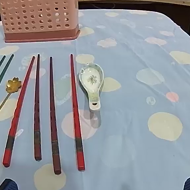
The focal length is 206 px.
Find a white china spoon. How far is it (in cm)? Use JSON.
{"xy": [92, 81], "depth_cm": 30.5}
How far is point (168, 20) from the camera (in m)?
0.55
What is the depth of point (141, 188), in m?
0.19
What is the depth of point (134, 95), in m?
0.29
